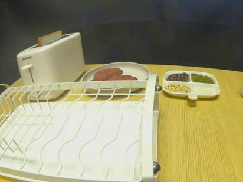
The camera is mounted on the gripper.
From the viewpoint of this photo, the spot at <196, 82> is 0.51m away.
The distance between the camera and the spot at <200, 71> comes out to 0.61m.
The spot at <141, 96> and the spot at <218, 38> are 0.51m apart.
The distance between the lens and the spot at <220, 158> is 0.26m.
